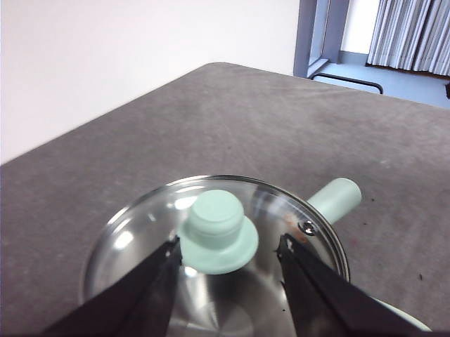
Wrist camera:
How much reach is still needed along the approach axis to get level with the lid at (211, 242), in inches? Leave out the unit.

1.4

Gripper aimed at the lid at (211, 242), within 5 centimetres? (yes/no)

yes

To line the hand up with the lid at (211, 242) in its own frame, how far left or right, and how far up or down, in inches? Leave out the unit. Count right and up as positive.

-0.4, -1.1

